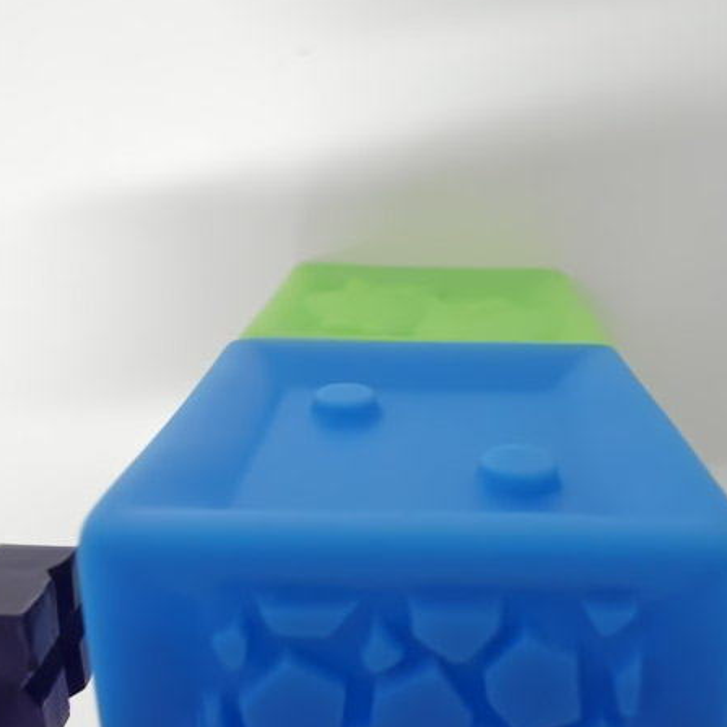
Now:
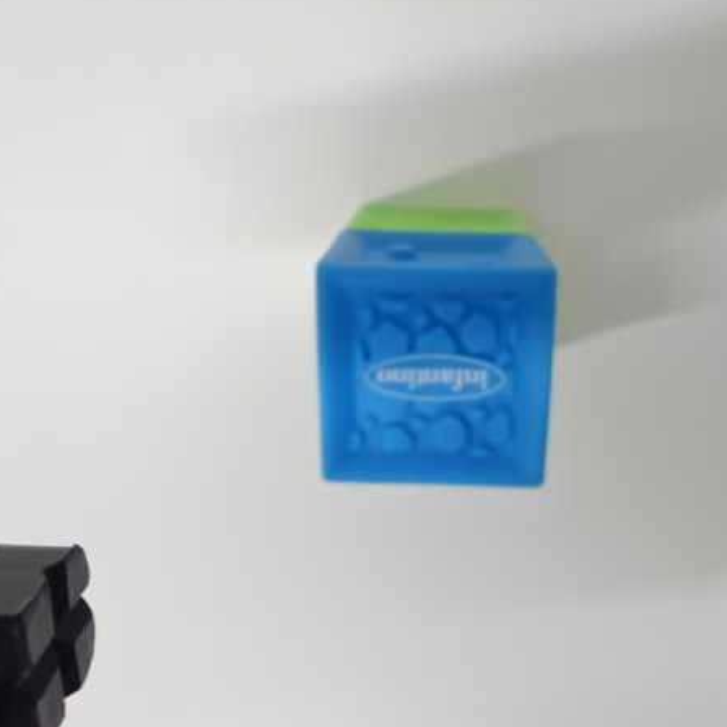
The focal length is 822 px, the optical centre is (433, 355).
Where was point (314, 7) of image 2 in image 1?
out of view
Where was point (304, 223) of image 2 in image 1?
[205, 292]
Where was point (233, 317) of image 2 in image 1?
[91, 443]
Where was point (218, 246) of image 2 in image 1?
[61, 328]
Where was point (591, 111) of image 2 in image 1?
[695, 105]
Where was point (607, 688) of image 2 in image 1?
out of view
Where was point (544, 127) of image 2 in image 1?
[612, 133]
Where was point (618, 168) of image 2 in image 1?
out of view
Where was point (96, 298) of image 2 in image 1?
out of view
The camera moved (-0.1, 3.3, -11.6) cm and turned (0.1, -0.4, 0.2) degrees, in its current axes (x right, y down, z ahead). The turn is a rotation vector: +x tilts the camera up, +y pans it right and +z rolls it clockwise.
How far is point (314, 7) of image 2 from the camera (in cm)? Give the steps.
In image 1: out of view, so can't triangulate
Depth ≈ 26.6 cm
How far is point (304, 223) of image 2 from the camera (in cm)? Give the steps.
In image 1: (205, 292)
Lens distortion: small
Corrected for the turn = (205, 292) rotated by (-0.1, 0.4, -0.2) degrees = (211, 294)
Disparity in x = 211 - 304 = -93 px
Pixels from centre = 211 - 433 = -222 px
Depth = (focal length * move right - pixels from centre * move ahead) / disparity = (822 * (-0.1) - (-222) * (-11.6)) / (-93) = (-82.2 - 2575.2) / (-93) = -2657.4 / (-93) = 28.6 cm
